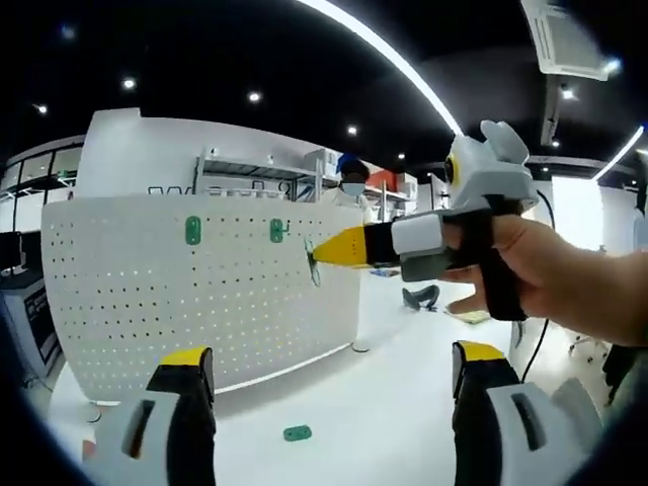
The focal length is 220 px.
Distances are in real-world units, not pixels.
Measure how far point (220, 324) and point (459, 103) are from each other.
Best guess: 143.4 inches.
Depth ordering question: point (270, 172) in front of point (383, 425) relative to the camera?
no
Can you measure point (188, 321) to point (200, 219)?
About 6.7 inches apart.
what depth is point (459, 103) at
Somewhere near 86.8 inches.
Using depth, how far is point (383, 425) from point (324, 162)?
approx 118.3 inches
Looking at this photo, what's the depth of point (188, 321)?
Somewhere near 11.2 inches.
From where the camera sits, does point (220, 324) lie nearer than point (324, 162)?
yes
How far away does point (200, 219) sit from the point where this was shot?
Estimated at 11.5 inches.
